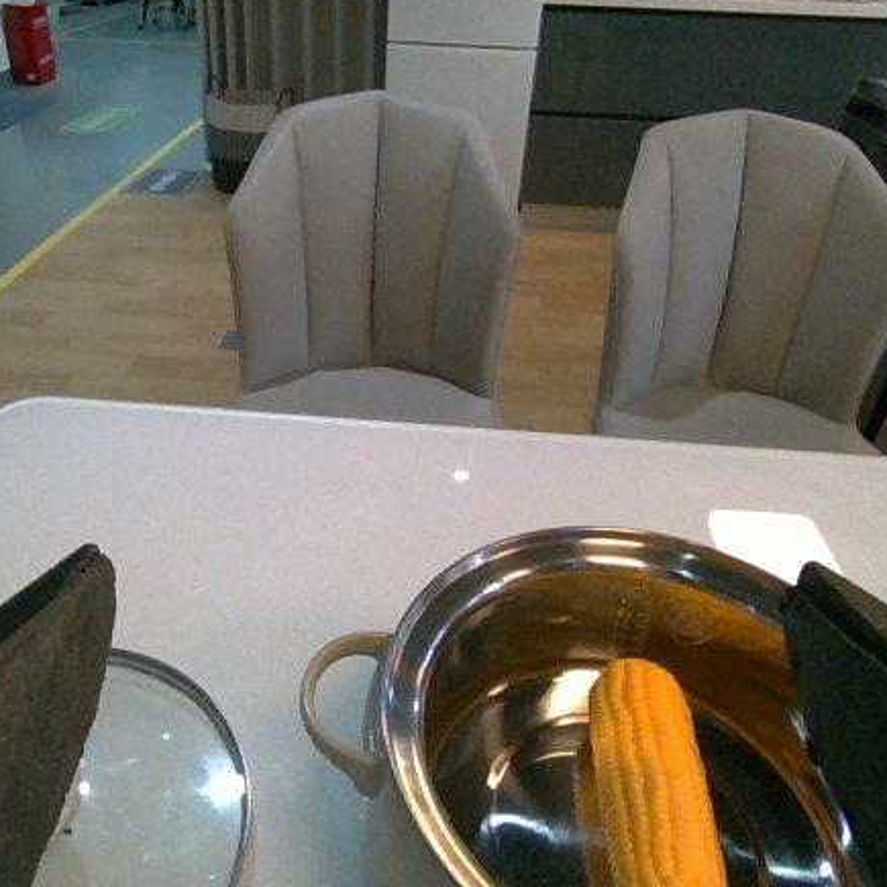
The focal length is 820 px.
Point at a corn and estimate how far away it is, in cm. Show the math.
Pixel: (657, 775)
Opposite edges: (593, 788), (703, 766)
Apparent size = √((703 − 593)² + (788 − 766)²) = 112 px
Real size ≈ 4.8 cm
Distance from the camera = focal length × real size / apparent size = 820 × 4.8 / 112 = 35.1 cm
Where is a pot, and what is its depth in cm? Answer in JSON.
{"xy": [425, 622], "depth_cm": 38.9}
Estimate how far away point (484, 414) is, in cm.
136.9
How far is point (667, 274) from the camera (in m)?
1.308
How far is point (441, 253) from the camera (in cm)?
135.9
